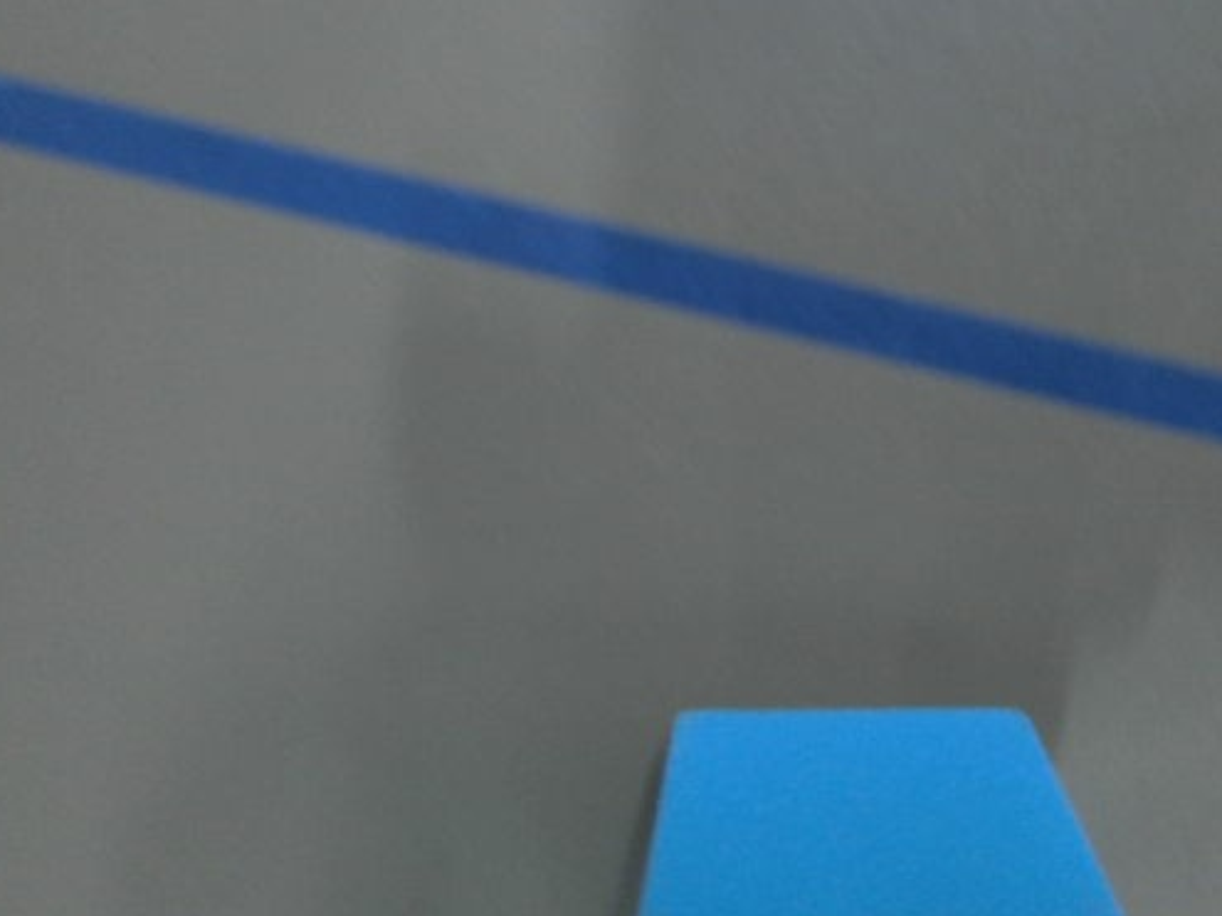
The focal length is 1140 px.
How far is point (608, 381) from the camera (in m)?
0.184
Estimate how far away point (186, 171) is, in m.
0.183
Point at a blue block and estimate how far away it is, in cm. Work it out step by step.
Position in the image: (815, 833)
Edge pixels: (655, 833), (1082, 833)
Apparent size = 1082 − 655 = 427 px
Actual size ≈ 4.7 cm
Distance from the camera = focal length × actual size / apparent size = 1140 × 4.7 / 427 = 12.5 cm
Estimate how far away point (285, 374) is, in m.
0.186
